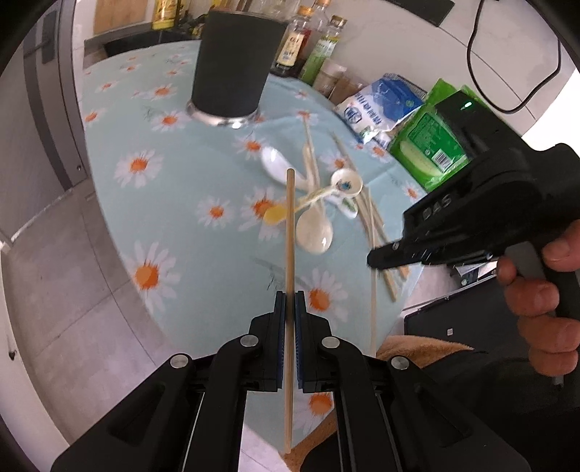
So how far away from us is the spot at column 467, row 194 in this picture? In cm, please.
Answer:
Roughly 8.0 centimetres
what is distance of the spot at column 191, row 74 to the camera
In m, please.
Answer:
Roughly 0.332 metres
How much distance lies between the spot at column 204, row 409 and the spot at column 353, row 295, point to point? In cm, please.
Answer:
Roughly 19.6 centimetres
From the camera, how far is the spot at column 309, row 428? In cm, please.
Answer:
Roughly 14.3 centimetres
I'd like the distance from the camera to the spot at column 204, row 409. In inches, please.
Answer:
Roughly 1.8 inches
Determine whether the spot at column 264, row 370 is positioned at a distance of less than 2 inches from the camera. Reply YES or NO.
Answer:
NO
